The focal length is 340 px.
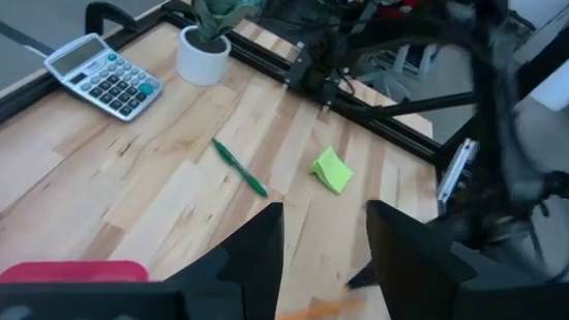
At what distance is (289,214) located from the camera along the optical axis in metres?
0.557

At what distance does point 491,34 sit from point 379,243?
42.5 centimetres

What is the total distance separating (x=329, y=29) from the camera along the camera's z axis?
0.701 metres

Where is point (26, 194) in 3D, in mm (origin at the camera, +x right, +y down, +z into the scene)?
(-323, 43, 424)

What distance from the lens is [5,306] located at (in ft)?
0.120

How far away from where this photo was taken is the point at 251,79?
75.9 centimetres

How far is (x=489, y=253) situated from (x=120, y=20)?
2.409ft

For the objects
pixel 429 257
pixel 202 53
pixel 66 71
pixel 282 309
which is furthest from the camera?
pixel 202 53

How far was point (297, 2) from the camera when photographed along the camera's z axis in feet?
9.973

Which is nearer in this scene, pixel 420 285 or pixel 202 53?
pixel 420 285

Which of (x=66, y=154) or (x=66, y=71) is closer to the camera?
(x=66, y=154)

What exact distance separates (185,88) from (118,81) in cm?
12.2

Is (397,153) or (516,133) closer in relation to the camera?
(516,133)

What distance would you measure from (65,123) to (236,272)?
1.814 feet

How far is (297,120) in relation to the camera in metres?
0.725

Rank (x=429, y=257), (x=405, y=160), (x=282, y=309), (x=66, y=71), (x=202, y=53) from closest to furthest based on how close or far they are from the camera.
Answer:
(x=429, y=257), (x=282, y=309), (x=66, y=71), (x=202, y=53), (x=405, y=160)

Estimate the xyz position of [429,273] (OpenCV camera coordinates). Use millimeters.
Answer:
(29, 23, 65)

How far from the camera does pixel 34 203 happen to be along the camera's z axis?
1.379 ft

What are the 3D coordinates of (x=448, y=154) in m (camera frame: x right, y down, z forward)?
(0.395, -0.012, 0.794)

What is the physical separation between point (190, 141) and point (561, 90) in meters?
5.266

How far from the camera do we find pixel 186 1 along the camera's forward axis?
0.824 metres

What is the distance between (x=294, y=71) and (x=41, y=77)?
1.597 ft

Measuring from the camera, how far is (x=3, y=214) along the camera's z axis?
0.400 meters
